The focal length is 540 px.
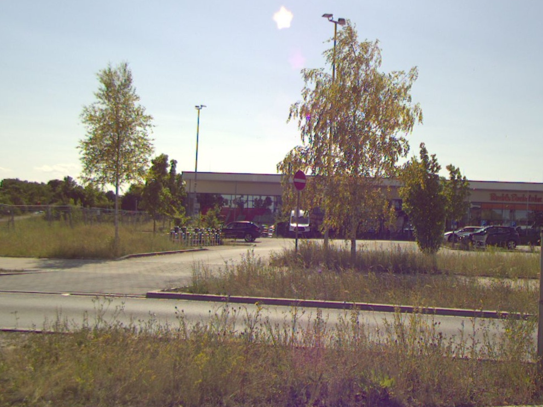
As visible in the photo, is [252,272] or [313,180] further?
[313,180]

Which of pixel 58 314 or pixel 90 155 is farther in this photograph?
pixel 90 155

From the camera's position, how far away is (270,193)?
64.0m

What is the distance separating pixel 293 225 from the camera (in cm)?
5133

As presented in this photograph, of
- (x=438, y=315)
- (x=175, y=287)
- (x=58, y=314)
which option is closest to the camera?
(x=58, y=314)

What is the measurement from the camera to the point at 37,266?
1390cm

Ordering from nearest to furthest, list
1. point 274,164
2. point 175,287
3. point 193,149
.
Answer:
point 175,287, point 274,164, point 193,149

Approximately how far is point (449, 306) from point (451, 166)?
31.3 meters

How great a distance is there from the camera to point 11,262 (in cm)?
1495

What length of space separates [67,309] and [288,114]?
12.1 m

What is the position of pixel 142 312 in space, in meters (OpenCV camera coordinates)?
(-1.87, 1.54, 8.01)

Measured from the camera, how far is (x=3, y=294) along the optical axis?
32.8 feet

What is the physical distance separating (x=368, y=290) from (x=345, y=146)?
267 inches

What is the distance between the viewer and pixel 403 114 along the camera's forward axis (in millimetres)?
17327

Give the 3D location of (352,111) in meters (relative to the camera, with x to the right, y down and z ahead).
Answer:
(2.77, -2.98, 18.07)

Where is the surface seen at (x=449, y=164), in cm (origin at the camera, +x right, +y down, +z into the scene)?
(1314, -277, 3881)

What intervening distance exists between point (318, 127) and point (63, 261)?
8.73 metres

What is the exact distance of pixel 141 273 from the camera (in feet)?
42.3

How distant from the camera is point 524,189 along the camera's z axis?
2390 inches

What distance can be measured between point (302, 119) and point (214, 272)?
320 inches

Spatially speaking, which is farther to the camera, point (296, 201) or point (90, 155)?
point (90, 155)

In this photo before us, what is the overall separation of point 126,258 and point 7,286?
563cm

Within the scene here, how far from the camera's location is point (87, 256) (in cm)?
1654
